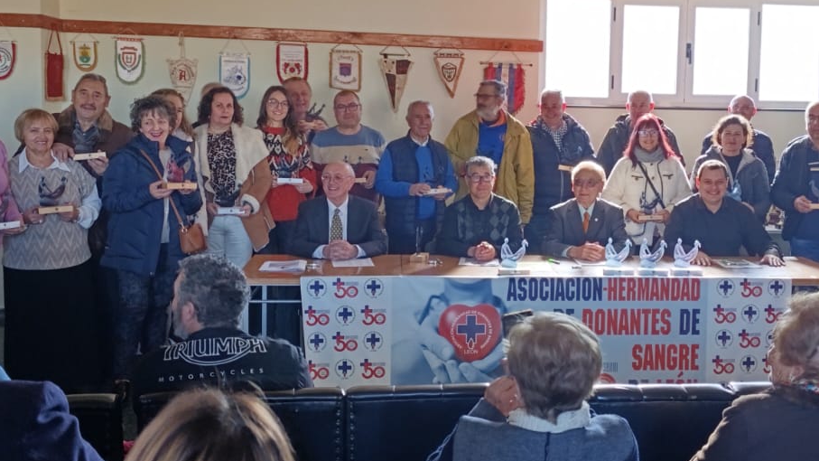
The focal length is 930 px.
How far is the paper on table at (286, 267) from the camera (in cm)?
427.0
